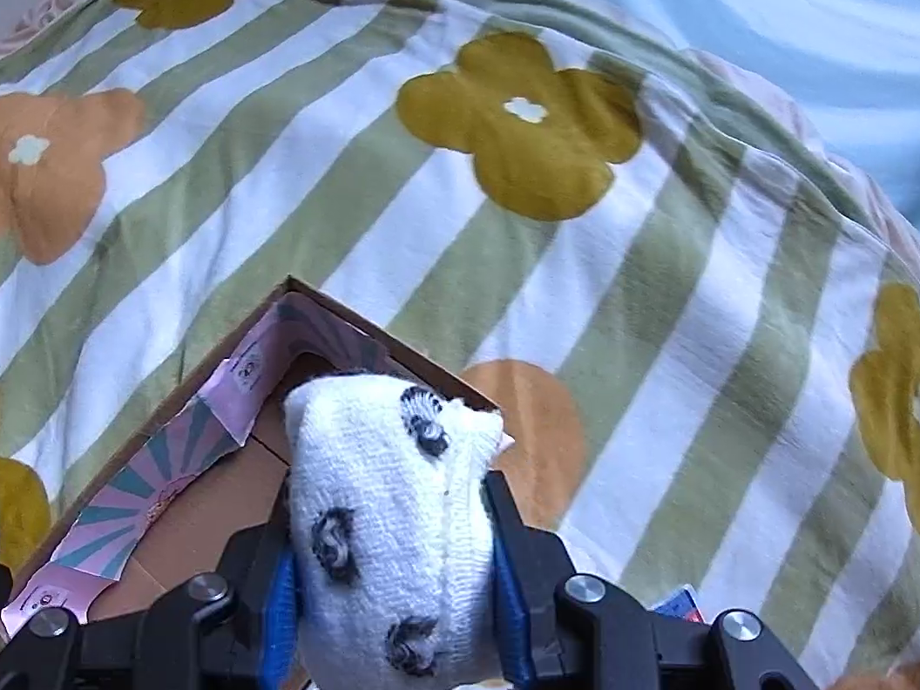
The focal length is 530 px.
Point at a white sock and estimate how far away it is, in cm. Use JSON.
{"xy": [391, 522], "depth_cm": 8.4}
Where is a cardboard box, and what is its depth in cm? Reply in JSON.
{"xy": [213, 451], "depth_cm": 36.8}
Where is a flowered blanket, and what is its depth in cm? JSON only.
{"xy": [740, 404], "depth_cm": 39.4}
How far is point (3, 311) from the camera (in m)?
0.42
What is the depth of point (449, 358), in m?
0.43
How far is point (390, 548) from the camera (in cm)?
8.2
